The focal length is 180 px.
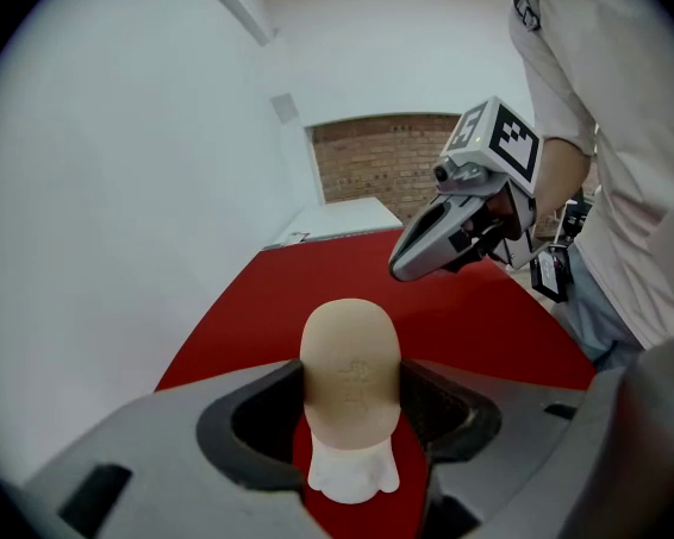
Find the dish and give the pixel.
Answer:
(354, 474)

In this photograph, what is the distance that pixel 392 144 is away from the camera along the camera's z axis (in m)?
1.44

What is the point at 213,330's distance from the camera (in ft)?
1.21

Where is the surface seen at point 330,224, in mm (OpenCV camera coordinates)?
(-36, -243, 951)

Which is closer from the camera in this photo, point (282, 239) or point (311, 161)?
point (282, 239)

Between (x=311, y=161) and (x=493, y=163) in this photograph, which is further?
(x=311, y=161)

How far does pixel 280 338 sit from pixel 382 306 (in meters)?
0.21

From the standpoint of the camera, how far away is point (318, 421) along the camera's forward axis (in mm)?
84

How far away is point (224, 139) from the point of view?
0.56 meters

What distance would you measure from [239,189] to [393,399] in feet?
2.73

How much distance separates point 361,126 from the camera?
1.37 metres

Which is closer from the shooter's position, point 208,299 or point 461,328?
point 461,328

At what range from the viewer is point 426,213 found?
178 mm

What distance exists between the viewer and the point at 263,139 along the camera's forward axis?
36.00 inches

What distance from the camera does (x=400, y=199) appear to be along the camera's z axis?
169.2 cm

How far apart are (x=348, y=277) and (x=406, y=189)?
1581mm

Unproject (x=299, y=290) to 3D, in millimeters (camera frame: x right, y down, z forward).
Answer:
(-96, 55, 455)

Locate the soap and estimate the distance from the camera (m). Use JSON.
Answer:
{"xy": [351, 370], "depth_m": 0.081}

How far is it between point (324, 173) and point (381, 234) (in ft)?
4.05
